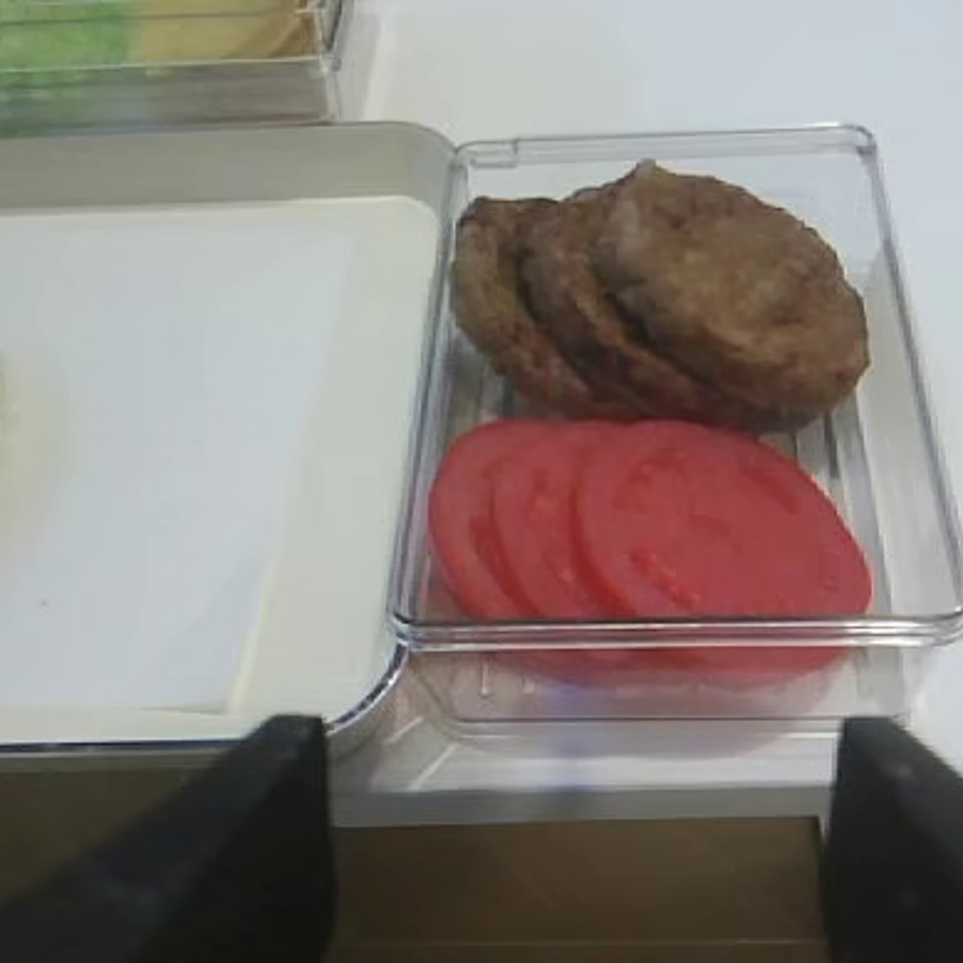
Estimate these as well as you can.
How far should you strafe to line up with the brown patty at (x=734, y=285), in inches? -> My estimate is 1.8 in right.
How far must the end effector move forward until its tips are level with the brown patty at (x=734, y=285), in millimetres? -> 244 mm in the pointing direction.
